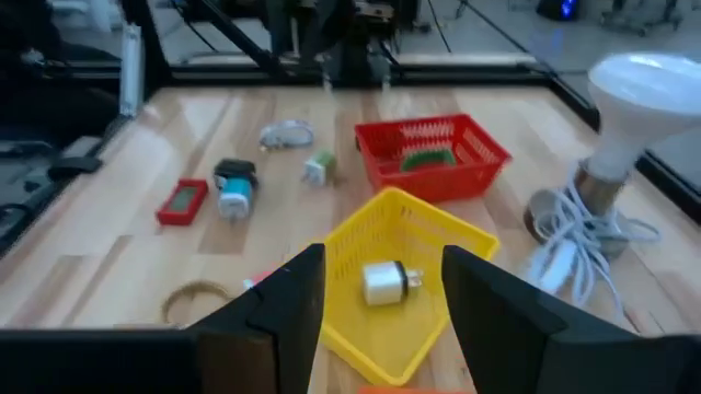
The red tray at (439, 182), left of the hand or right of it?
Right.
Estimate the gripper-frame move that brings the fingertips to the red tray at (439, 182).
Right 82 millimeters, down 60 millimeters, forward 264 millimeters.
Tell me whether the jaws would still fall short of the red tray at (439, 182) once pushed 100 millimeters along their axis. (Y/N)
Y.
